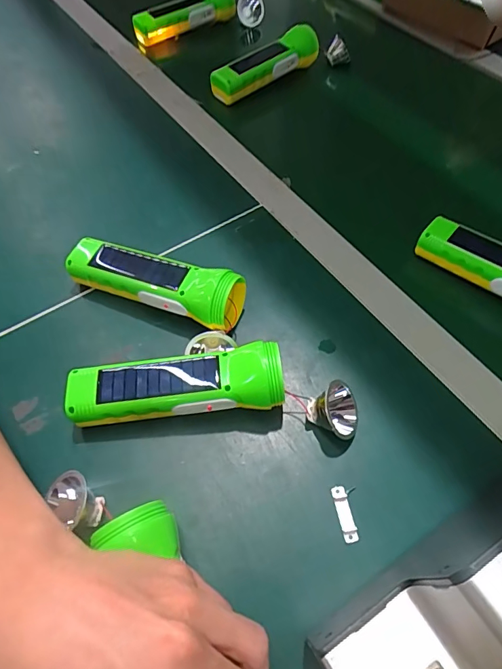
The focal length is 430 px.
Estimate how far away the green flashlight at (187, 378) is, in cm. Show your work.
Edge pixels: (64, 394), (283, 372)
Physical size ≈ 17.3 cm
Size in the image = √((283 - 64)² + (394 - 372)²) = 220 px
Distance = focal length · physical size / size in the image = 430 · 17.3 / 220 = 33.8 cm
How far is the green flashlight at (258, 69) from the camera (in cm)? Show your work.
Edge pixels: (213, 94), (317, 36)
Physical size ≈ 16.7 cm
Size in the image = √((317 - 213)² + (94 - 36)²) = 119 px
Distance = focal length · physical size / size in the image = 430 · 16.7 / 119 = 60.3 cm
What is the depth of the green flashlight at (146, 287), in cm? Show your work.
Edge pixels: (65, 264), (244, 305)
Physical size ≈ 16.6 cm
Size in the image = √((244 - 65)² + (305 - 264)²) = 184 px
Distance = focal length · physical size / size in the image = 430 · 16.6 / 184 = 38.8 cm
